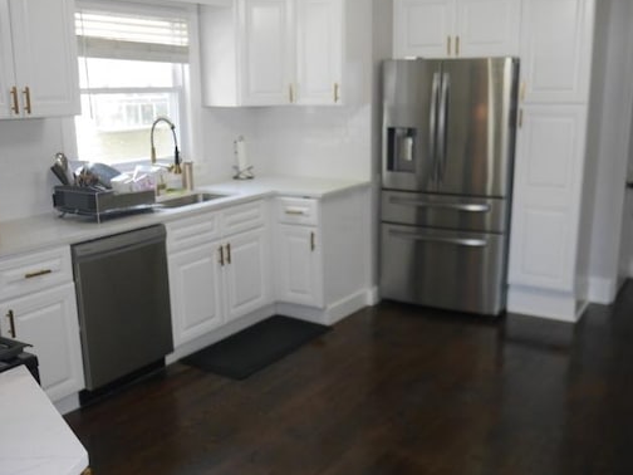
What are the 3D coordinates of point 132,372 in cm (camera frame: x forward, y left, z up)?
(362, 101, -74)

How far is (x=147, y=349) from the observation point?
3.61 meters

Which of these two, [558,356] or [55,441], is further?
[558,356]

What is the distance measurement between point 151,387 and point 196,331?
1.53 ft

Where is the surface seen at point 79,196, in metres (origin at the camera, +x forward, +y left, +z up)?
(3.46, 1.23, 0.21)

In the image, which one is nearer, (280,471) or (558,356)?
(280,471)

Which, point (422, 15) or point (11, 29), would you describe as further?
point (422, 15)

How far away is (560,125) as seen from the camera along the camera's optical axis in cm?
433

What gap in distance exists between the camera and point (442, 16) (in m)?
4.59

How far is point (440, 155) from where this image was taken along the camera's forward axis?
15.0 ft

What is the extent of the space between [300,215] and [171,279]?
1.05m

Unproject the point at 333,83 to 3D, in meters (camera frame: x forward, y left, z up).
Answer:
(4.47, -0.11, 1.04)

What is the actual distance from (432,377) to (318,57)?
2.26 m

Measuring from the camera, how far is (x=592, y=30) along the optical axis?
13.6 feet

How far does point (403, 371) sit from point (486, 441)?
842 millimetres

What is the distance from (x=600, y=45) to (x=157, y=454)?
3745mm

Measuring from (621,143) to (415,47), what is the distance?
1633mm

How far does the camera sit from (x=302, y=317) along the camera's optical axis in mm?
4632

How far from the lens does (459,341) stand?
14.0ft

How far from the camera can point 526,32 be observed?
170 inches

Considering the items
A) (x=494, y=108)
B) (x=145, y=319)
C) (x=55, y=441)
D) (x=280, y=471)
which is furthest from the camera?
(x=494, y=108)

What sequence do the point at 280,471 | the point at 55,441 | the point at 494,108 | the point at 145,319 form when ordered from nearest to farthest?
the point at 55,441, the point at 280,471, the point at 145,319, the point at 494,108

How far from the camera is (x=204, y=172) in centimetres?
475
